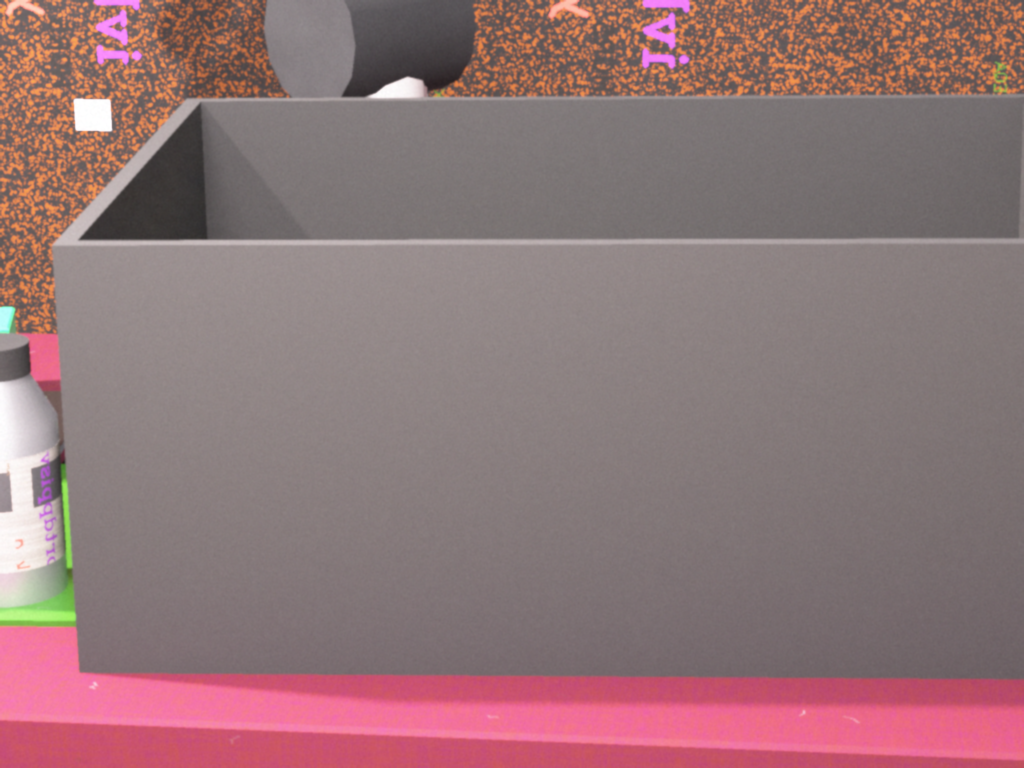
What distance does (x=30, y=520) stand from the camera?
112.8cm

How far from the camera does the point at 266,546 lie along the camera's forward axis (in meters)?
1.053

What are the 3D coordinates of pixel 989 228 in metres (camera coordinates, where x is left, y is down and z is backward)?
(-0.224, -0.073, -1.300)

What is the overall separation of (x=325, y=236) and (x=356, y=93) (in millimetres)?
95

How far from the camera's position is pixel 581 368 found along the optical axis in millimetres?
1026

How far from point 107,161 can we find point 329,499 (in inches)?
30.95

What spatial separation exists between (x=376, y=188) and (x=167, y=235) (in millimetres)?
131

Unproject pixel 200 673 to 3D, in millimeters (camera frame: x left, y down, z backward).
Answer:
(120, 112, -1069)

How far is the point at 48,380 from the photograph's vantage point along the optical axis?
1.466 meters

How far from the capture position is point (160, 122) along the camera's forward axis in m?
1.773

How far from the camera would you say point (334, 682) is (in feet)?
3.472

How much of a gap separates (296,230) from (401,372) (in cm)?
30.3

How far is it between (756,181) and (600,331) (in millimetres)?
300

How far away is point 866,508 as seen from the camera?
103.5cm

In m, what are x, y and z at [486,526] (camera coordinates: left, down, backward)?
(0.010, 0.054, -1.045)

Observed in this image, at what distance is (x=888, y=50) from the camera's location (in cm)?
169.9

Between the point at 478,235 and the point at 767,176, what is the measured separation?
13.9 cm

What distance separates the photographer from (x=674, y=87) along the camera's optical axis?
5.653ft
